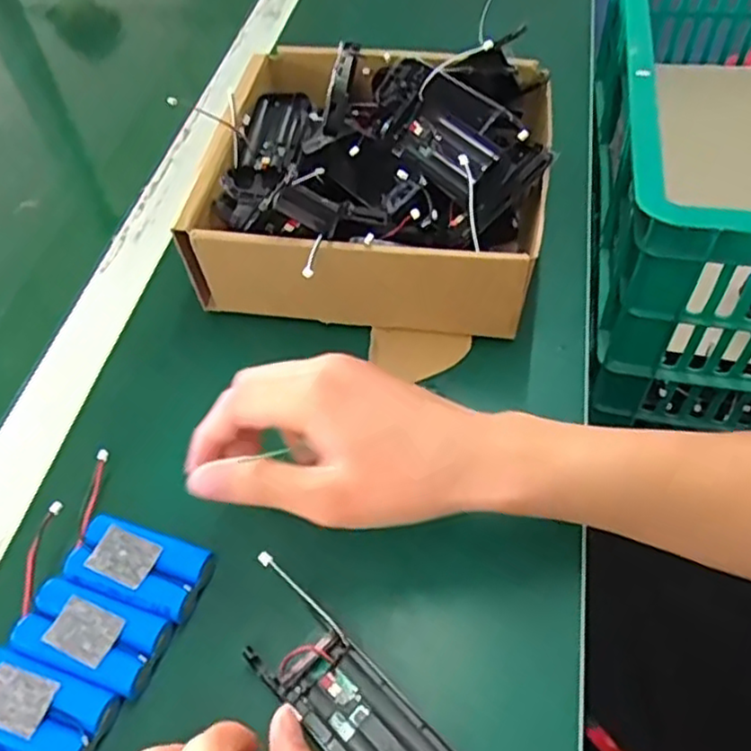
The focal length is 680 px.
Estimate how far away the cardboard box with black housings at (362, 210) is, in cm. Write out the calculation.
Opposite edges: (176, 219), (544, 217)
True size ≈ 24.8 cm
Size in the image = √((544 − 176)² + (219 − 217)²) = 368 px
Depth = focal length × true size / size in the image = 680 × 24.8 / 368 = 45.8 cm
